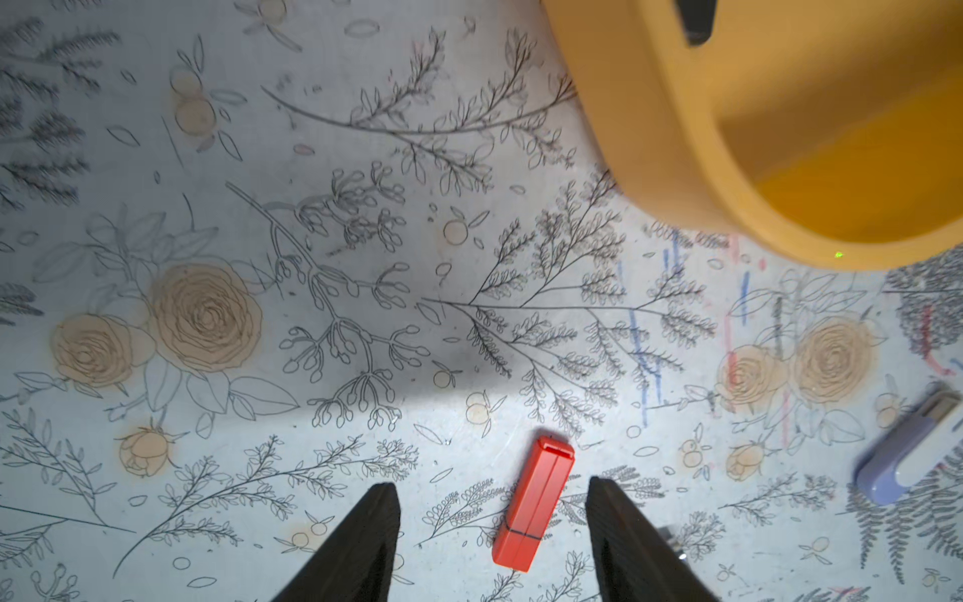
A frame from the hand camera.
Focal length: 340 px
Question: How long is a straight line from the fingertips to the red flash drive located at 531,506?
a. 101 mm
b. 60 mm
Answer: b

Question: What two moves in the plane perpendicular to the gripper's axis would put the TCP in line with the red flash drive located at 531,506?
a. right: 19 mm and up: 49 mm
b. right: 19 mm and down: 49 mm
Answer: b

